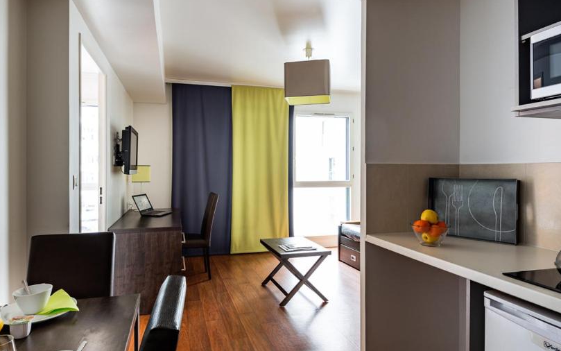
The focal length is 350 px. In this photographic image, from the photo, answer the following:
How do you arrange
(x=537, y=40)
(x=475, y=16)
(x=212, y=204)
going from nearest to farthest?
(x=537, y=40)
(x=475, y=16)
(x=212, y=204)

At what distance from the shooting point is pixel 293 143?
573cm

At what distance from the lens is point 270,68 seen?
4595 millimetres

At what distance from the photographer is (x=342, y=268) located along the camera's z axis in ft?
15.2

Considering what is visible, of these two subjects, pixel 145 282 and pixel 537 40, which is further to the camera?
pixel 145 282

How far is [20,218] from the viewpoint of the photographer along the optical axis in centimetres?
193

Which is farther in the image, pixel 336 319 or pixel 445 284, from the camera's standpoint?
pixel 336 319

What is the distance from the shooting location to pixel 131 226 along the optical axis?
3280mm

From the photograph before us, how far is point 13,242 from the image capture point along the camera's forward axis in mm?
1845

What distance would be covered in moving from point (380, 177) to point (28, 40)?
2.22 meters

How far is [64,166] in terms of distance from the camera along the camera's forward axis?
6.86 feet

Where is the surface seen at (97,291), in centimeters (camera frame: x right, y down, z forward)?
(-87, 55, 161)

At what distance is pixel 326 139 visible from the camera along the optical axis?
6017mm

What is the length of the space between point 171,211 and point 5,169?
2.77 metres

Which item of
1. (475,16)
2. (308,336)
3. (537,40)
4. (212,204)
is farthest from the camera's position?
(212,204)

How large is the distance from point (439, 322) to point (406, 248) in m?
0.74

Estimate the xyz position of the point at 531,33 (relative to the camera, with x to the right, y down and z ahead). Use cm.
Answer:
(97, -55, 141)

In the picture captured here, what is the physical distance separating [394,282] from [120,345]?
147cm

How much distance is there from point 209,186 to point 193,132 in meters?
0.84

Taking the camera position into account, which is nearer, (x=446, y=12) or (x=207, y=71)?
(x=446, y=12)

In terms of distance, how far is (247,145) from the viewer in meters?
5.42

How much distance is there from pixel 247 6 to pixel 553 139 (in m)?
2.33

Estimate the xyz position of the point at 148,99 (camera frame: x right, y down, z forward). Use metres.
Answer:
(-1.92, -1.10, 5.01)
